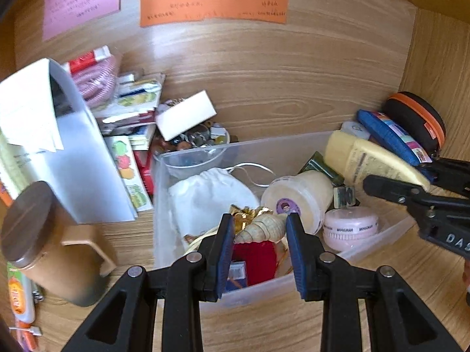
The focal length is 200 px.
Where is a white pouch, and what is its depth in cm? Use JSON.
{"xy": [209, 195], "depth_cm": 19.8}
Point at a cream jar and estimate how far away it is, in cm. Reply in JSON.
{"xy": [298, 195], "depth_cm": 18.1}
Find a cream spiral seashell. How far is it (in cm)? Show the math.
Pixel: (262, 226)
Edges: (260, 214), (260, 241)
Size in the image = 241 - 214 = 27 px
Real size ≈ 1.7 cm
Distance = focal length · real size / size in the image = 200 · 1.7 / 27 = 12.6 cm
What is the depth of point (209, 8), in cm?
19.7
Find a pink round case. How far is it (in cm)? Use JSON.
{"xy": [350, 225], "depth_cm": 16.9}
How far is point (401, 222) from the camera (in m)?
0.154
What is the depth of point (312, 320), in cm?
14.9
